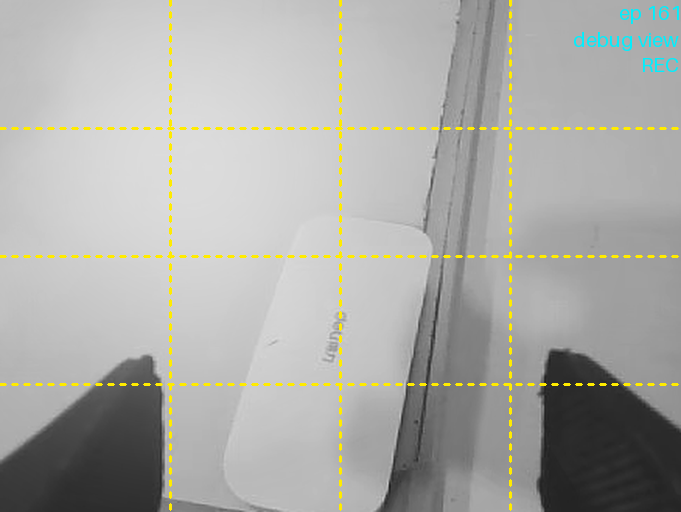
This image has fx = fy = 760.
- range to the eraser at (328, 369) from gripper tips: 21 cm
